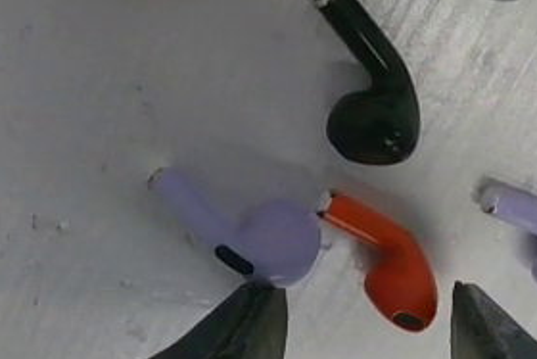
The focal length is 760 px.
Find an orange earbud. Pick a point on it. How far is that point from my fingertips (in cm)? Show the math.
Where the fingertips would meet: pixel (363, 296), depth ≈ 14.9 cm
Orange earbud: pixel (403, 292), depth ≈ 14.6 cm
Forward = object depth − fingertip depth = 14.6 − 14.9 = -0.3 cm
Right of the fingertips ≈ 0.8 cm
Down from the fingertips ≈ -0.1 cm
Straight-line distance = √(forward² + right² + down²) = √((-0.3)² + 0.8² + (-0.1)²) = 0.9 cm
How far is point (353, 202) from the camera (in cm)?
14.3
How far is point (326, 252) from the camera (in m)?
0.15
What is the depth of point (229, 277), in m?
0.15
